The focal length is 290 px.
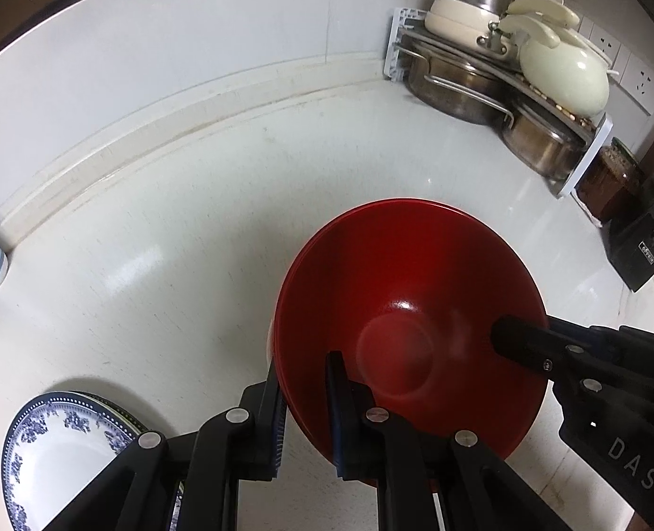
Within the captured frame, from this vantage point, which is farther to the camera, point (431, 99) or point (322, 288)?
point (431, 99)

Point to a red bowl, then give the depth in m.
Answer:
(404, 306), 0.159 m

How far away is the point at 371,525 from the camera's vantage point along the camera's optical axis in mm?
131

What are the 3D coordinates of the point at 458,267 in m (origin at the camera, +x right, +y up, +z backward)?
(0.068, 0.000, -0.140)

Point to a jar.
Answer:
(607, 178)

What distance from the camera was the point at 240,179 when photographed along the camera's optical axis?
290 millimetres

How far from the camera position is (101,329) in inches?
7.36

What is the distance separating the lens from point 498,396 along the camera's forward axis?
0.367 ft

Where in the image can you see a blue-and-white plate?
(59,438)

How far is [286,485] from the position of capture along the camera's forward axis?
14.4 centimetres

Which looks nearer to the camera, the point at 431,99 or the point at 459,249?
the point at 459,249

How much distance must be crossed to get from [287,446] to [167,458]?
12.4 centimetres

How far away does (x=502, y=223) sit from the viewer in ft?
0.953

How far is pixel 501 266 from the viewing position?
4.86 inches

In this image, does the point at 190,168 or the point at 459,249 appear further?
the point at 190,168

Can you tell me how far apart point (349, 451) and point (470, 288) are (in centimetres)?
10.9

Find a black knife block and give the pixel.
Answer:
(645,244)

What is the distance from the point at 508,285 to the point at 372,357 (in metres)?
0.081

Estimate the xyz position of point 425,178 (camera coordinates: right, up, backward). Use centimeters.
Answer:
(11.5, 10.3, -31.6)

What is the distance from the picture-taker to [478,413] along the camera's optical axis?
0.378 feet

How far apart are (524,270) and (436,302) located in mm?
54

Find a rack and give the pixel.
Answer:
(519, 78)
